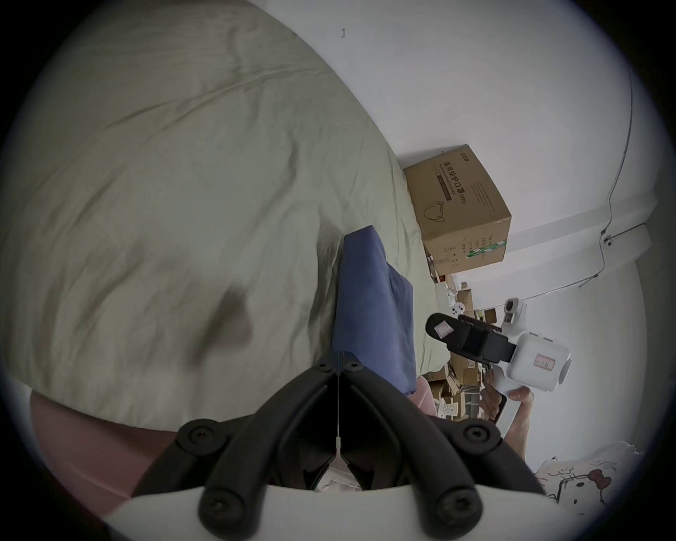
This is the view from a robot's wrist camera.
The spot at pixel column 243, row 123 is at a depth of 0.162 m.
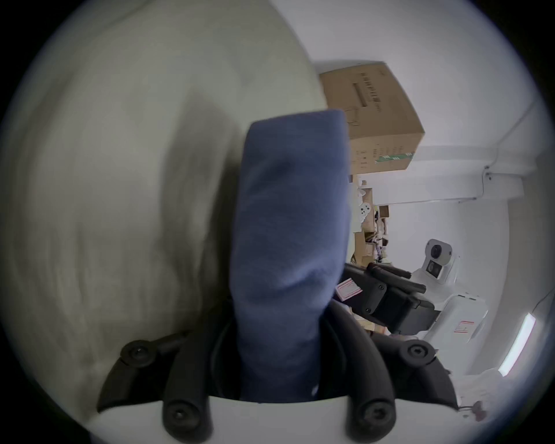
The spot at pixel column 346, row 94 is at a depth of 0.709 m.
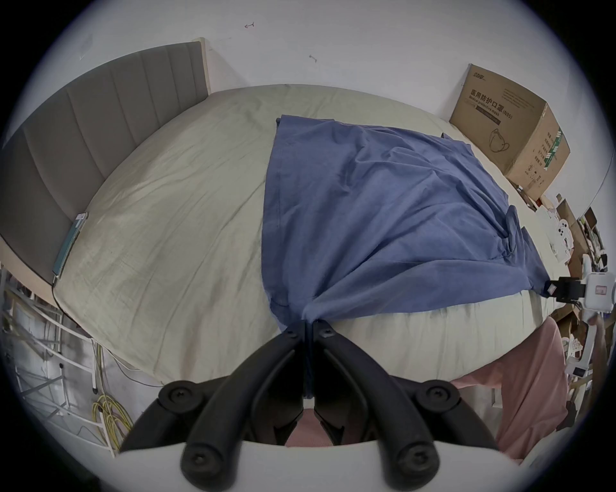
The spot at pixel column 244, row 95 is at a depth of 0.557 m.
